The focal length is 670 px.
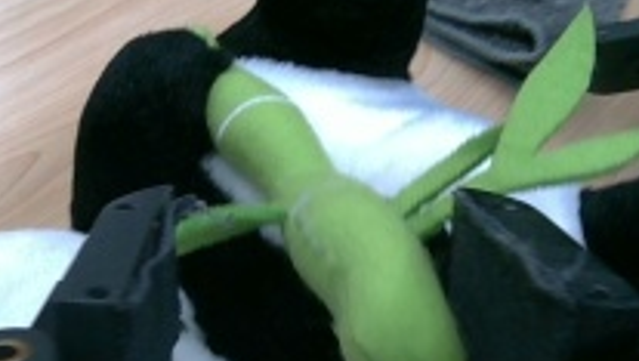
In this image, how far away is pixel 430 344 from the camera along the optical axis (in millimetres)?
86

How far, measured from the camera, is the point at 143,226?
0.291 ft

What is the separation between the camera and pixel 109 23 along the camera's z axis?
312 mm

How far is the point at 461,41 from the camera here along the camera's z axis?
33.5 cm

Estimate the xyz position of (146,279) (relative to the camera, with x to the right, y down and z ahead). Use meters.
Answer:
(-0.021, 0.012, 0.078)

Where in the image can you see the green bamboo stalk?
(356, 254)

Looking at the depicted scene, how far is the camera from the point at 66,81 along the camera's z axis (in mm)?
284

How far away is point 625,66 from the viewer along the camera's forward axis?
0.770 ft

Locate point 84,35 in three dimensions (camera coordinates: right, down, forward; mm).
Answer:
(-108, -66, 303)

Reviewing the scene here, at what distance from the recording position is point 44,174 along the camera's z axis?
0.830 feet

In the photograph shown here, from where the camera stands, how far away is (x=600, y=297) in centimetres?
7.3
